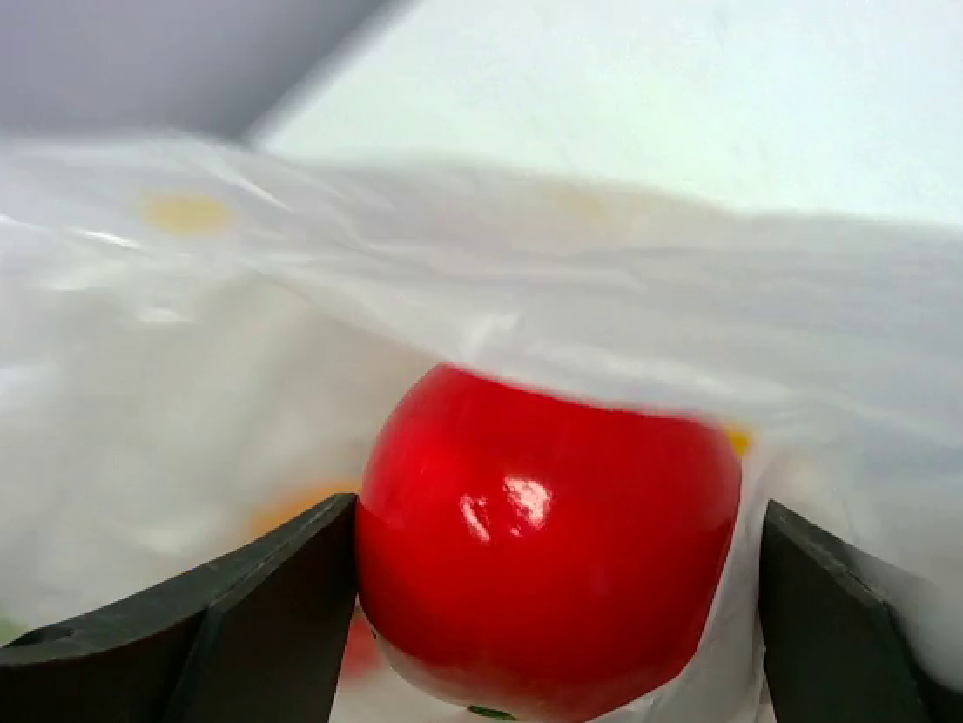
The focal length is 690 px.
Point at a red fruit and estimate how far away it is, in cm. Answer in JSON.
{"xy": [544, 539], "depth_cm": 11.1}
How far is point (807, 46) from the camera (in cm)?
33.7
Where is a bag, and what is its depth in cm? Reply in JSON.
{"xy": [222, 312], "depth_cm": 31.7}
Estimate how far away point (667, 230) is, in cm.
32.2
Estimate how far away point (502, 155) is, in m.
0.368
